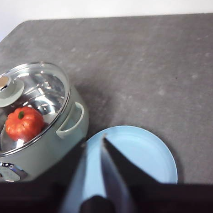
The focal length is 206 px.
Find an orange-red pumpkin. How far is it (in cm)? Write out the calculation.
Pixel: (24, 123)
Endpoints: (8, 135), (39, 112)
Span in pixels = √((39 - 8)² + (135 - 112)²) = 39 px
Physical span ≈ 7.9 cm
Depth = focal length × physical span / span in pixels = 206 × 7.9 / 39 = 41.7 cm
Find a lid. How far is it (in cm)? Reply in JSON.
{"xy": [43, 85], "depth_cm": 50.5}
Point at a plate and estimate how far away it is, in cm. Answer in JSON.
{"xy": [141, 153], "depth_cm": 41.9}
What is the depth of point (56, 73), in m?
0.459
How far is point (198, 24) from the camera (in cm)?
61.9
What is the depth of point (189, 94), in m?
0.477
